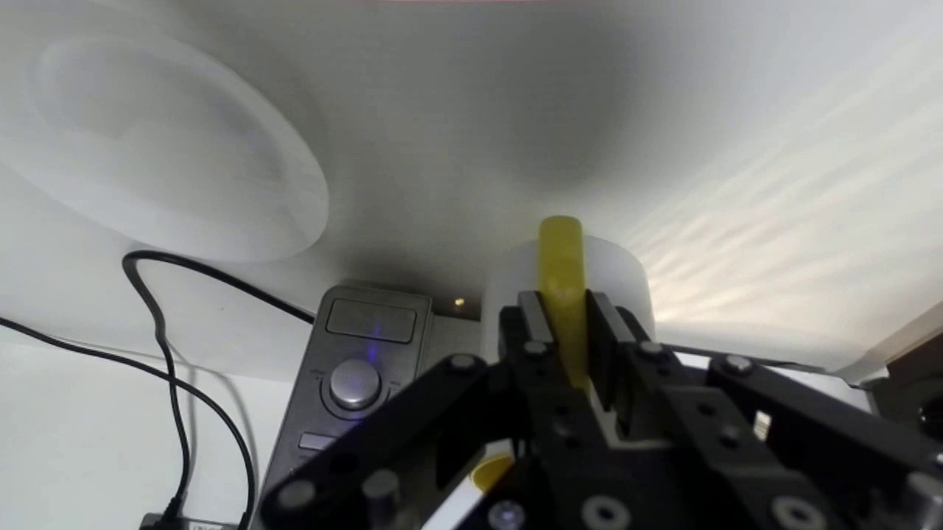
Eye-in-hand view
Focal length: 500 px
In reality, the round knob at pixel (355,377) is three centimetres wide.
